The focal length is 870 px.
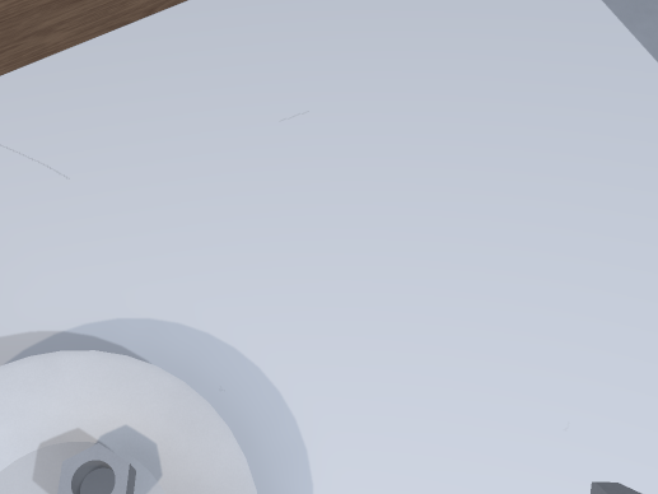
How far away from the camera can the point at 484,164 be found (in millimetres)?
412

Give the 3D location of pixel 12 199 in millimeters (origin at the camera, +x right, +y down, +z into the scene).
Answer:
(-147, -22, 403)

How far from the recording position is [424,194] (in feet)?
1.329

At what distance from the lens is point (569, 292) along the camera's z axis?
383 millimetres

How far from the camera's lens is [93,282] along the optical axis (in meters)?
0.384

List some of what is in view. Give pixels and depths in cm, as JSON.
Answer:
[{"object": "nut", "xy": [79, 472], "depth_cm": 33.5}, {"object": "plate", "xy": [63, 420], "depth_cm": 34.8}]

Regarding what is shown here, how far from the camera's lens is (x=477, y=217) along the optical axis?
1.312 feet

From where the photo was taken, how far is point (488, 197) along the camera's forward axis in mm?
404

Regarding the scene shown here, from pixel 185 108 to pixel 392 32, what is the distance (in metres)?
0.113

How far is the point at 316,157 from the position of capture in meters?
0.414

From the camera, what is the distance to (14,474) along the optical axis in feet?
1.125

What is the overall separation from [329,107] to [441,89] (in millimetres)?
56

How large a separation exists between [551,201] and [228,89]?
16.5cm

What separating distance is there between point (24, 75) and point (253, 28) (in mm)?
117

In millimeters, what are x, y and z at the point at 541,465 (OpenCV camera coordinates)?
(85, 87, 350)
